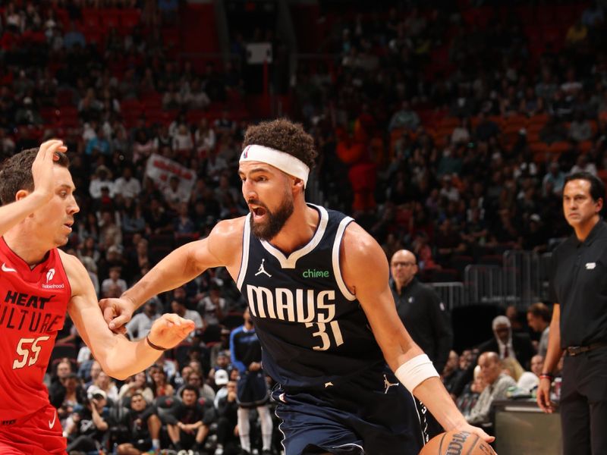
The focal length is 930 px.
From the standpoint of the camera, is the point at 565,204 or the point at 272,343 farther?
the point at 565,204

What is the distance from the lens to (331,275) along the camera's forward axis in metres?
4.16

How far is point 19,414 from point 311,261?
4.61ft

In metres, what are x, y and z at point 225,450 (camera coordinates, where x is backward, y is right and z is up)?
(-12.06, -1.01, -2.90)

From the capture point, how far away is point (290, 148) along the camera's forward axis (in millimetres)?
4262

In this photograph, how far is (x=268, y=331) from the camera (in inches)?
170

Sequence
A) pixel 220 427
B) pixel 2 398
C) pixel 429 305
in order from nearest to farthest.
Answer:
1. pixel 2 398
2. pixel 429 305
3. pixel 220 427

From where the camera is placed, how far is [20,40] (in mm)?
21438

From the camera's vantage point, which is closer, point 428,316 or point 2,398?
point 2,398

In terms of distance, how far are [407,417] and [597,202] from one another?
2603 millimetres

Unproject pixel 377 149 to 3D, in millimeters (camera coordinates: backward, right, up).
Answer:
(-20531, 1635, 1719)

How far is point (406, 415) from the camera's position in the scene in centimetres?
434

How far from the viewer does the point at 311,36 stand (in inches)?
1045

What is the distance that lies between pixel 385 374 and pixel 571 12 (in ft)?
69.3

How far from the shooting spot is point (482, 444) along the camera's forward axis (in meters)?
3.79

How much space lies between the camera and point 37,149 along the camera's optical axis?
4.20 m

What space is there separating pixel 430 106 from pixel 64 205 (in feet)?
61.4

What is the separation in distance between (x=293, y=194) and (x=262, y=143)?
10.6 inches

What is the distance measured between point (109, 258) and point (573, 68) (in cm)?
1087

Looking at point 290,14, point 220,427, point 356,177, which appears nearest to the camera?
point 220,427

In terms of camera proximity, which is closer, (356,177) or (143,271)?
(143,271)

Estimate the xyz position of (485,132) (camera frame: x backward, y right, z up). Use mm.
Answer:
(-19031, 3723, 1951)

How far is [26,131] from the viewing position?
61.3ft
